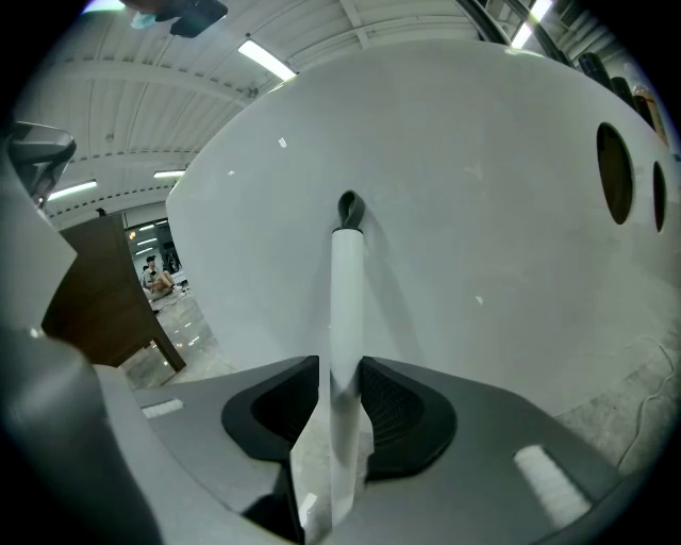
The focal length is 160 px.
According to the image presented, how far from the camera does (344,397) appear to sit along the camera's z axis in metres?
0.097

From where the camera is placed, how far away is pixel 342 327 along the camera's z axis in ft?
0.312

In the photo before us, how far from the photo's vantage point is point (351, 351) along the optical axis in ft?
0.315

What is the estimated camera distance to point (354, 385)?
96mm

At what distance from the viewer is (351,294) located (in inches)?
3.79

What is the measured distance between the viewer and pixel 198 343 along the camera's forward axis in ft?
2.272

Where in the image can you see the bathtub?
(500,192)

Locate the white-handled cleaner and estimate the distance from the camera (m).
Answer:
[347,287], 0.096 m
